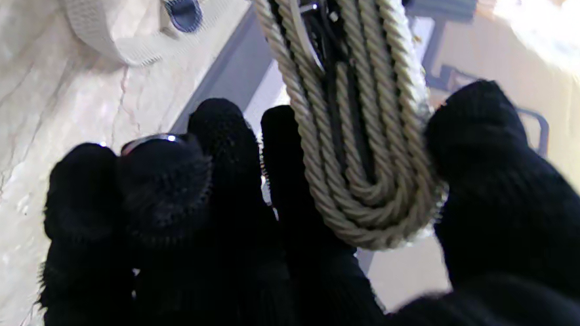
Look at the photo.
**Question:** Say the depth of the surface at (153, 197).
**Answer:** The depth is 0.069 meters.

**Question:** Say the depth of the surface at (114, 23).
**Answer:** The depth is 0.286 meters.

**Question:** Say the depth of the surface at (132, 108).
**Answer:** The depth is 0.372 meters.

**Question:** Say the depth of the surface at (446, 39).
**Answer:** The depth is 0.536 meters.

